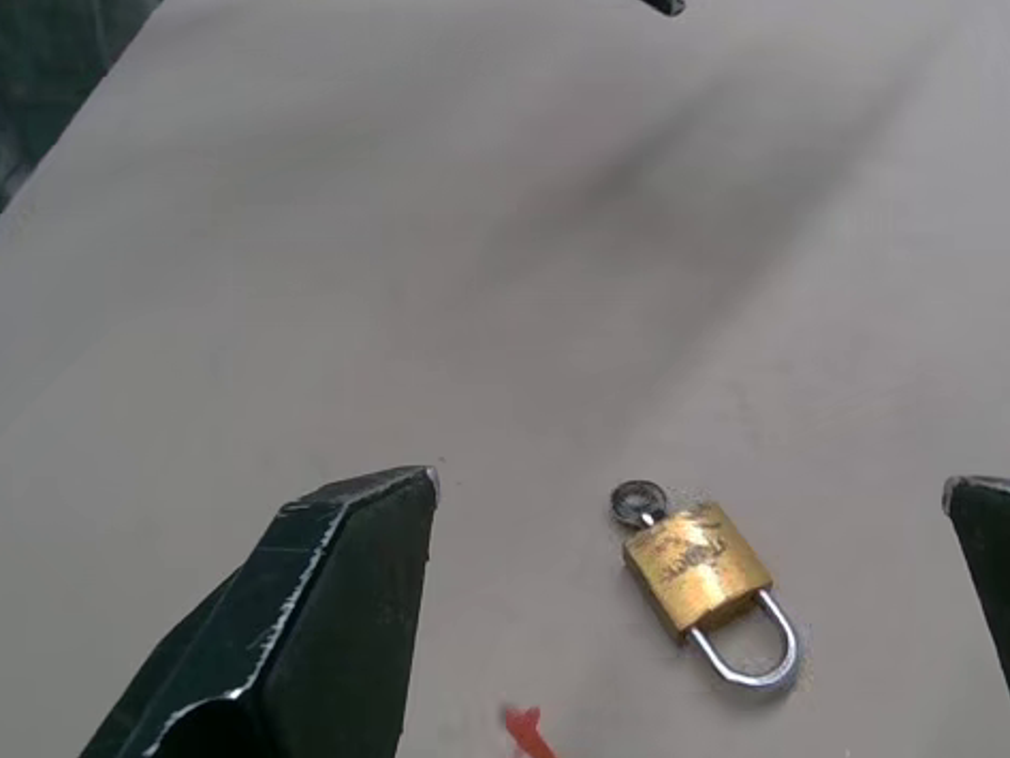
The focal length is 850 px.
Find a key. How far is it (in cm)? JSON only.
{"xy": [637, 507], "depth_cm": 17.3}
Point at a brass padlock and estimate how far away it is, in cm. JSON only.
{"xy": [701, 560], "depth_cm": 16.3}
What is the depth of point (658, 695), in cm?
15.1
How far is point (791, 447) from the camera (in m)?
0.186
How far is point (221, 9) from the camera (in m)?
0.297
